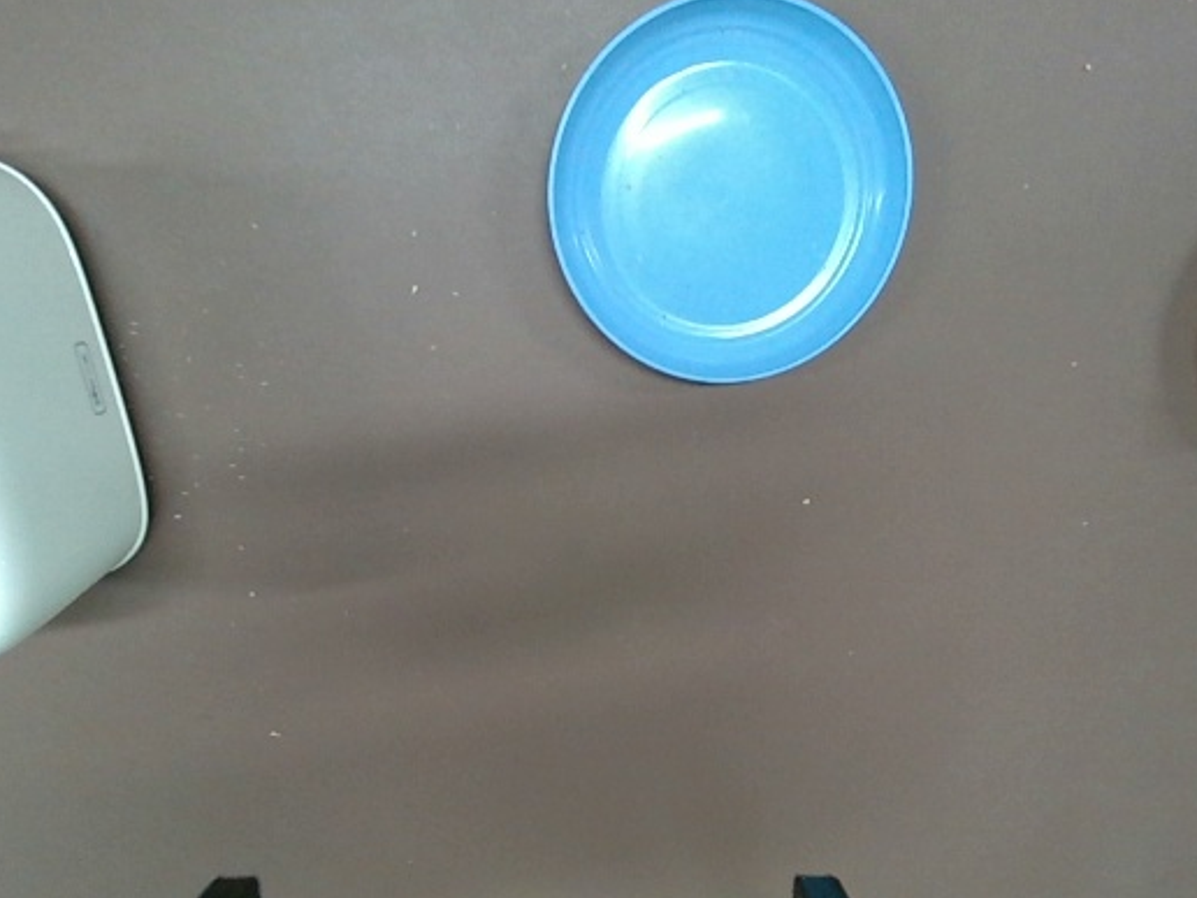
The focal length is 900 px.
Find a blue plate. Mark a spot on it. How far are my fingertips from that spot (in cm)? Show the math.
Where the fingertips would meet: pixel (531, 895), depth ~ 16.4 cm
Blue plate: pixel (731, 175), depth ~ 48.9 cm
Forward = object depth - fingertip depth = 48.9 - 16.4 = 32.5 cm
Right of the fingertips ~ 8.9 cm
Down from the fingertips ~ -27.0 cm
Straight-line distance = sqrt(forward**2 + right**2 + down**2) = sqrt(32.5**2 + 8.9**2 + (-27.0)**2) = 43.2 cm
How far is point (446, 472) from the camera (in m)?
0.542
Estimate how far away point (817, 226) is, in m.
0.501
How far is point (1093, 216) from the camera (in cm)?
52.1
